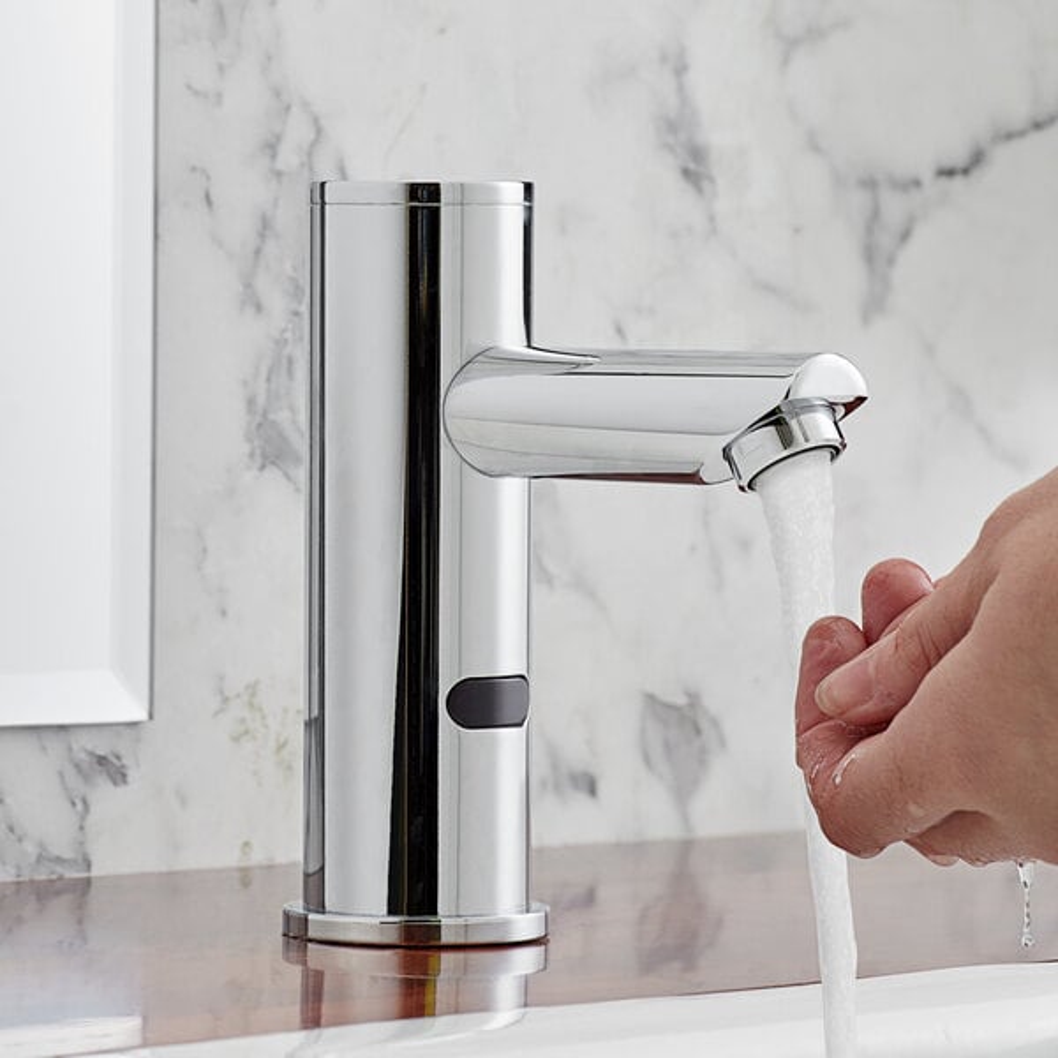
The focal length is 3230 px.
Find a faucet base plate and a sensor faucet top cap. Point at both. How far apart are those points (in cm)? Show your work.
Faucet base plate: pixel (413, 926), depth ≈ 69.1 cm
Sensor faucet top cap: pixel (422, 193), depth ≈ 69.0 cm
Difference in the image plane ≈ 15.7 cm
Depth difference = 69.1 - 69.0 = 0.1 cm
Total distance = √(difference in the image plane² + depth difference²) = √(15.7² + 0.1²) = 15.7 cm
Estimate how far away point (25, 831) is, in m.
0.782
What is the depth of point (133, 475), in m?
0.791
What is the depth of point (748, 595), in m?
0.903
